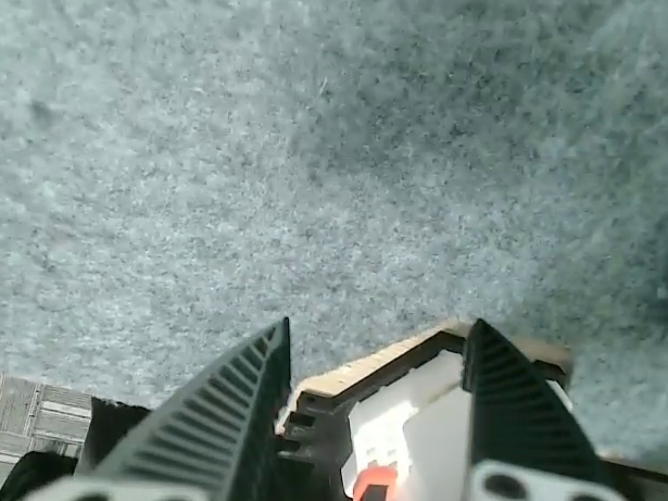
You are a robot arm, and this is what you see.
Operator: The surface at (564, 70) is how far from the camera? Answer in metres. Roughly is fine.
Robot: Roughly 0.16 m from the viewpoint.
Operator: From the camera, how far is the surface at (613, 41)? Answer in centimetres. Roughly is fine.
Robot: Somewhere near 16 cm.
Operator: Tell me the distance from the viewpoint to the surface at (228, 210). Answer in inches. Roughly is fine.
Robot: It's about 7 in away.
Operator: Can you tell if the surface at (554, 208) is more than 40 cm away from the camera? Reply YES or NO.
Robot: NO
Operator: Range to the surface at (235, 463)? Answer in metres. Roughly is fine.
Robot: The depth is 0.08 m.
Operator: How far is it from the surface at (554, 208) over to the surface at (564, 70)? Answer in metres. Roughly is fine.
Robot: Roughly 0.05 m.
